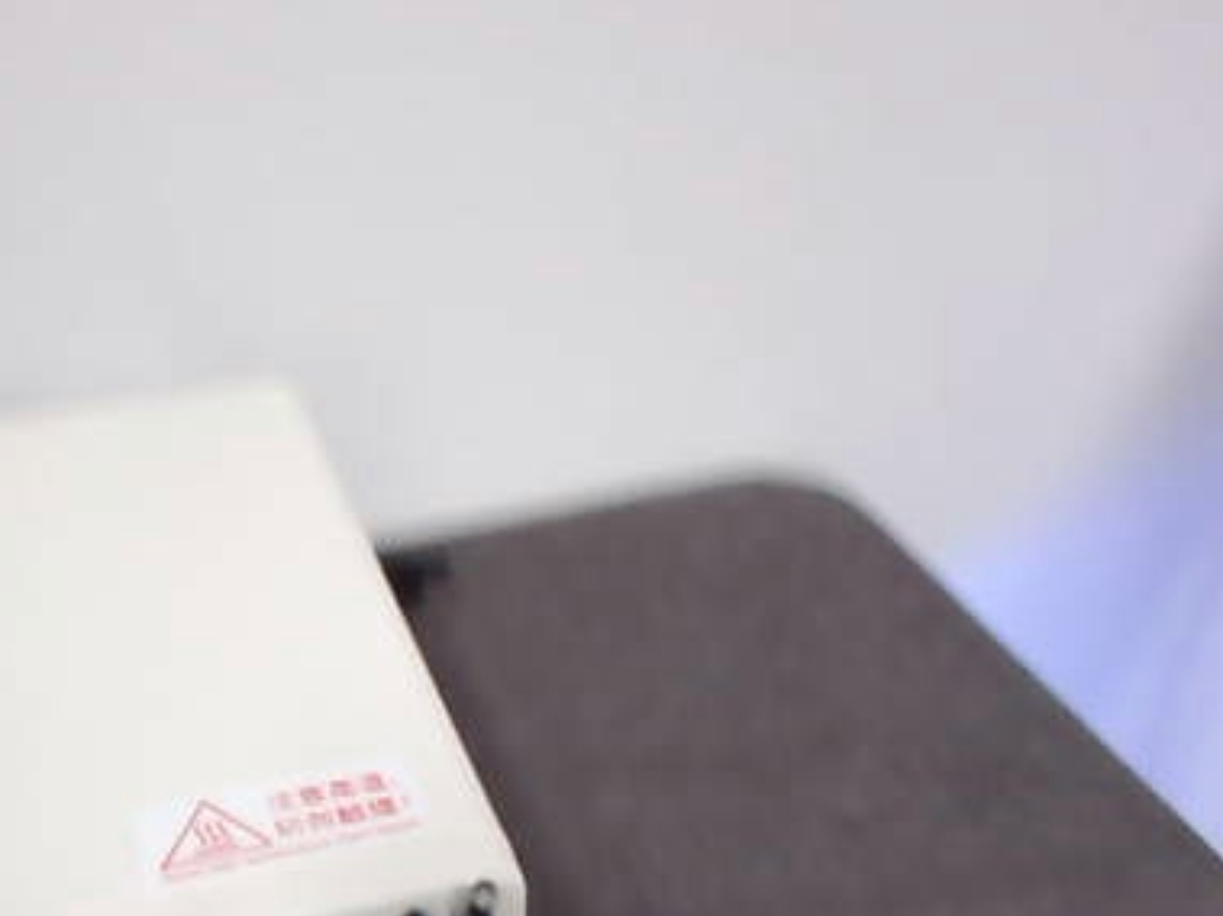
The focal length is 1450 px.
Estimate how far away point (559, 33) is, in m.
0.596
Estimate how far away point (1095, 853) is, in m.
0.560
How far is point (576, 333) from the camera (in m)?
0.691
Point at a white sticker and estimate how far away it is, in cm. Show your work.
Pixel: (217, 830)
Edge pixels: (141, 846), (410, 790)
Size in pixels = sqrt((410 - 141)^2 + (846 - 790)^2) = 275 px
Physical size: about 5.3 cm
Distance from the camera = focal length * physical size / size in pixels = 1450 * 5.3 / 275 = 27.9 cm
